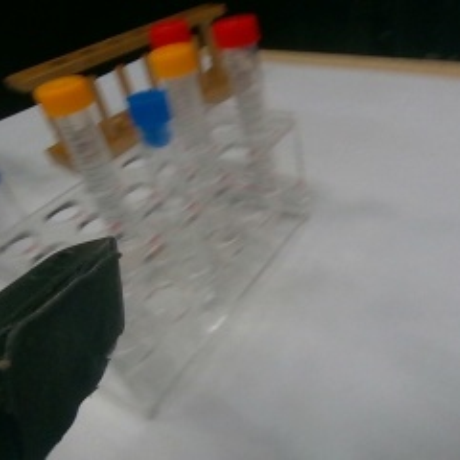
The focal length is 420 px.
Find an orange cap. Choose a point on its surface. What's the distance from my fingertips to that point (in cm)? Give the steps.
Where the fingertips would meet: pixel (314, 253), depth ≈ 11.2 cm
Orange cap: pixel (66, 96), depth ≈ 17.5 cm
Ahead = object depth - fingertip depth = 17.5 - 11.2 = 6.3 cm
Right of the fingertips ≈ -10.0 cm
Down from the fingertips ≈ -6.3 cm
Distance = √(ahead² + right² + down²) = √(6.3² + (-10.0)² + (-6.3)²) = 13.4 cm
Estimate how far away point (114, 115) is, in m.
0.45
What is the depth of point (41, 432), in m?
0.06
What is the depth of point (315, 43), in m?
1.58
